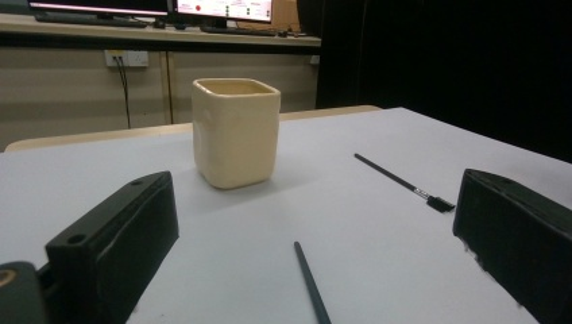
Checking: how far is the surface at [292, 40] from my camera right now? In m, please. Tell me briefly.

1.572 m from the camera.

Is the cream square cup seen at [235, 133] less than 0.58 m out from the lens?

yes

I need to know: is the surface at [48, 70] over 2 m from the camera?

no

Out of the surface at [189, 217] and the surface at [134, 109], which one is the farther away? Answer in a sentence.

I'd go with the surface at [134, 109].

